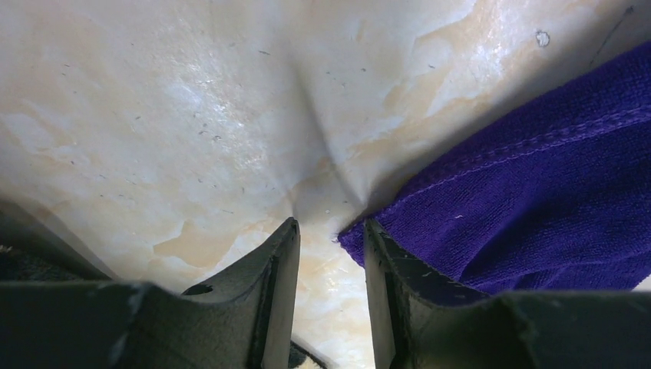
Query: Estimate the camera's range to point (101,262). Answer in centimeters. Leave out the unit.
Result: 16.9
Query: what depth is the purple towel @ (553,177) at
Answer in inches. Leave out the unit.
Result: 5.1
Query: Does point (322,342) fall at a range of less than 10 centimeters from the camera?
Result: no
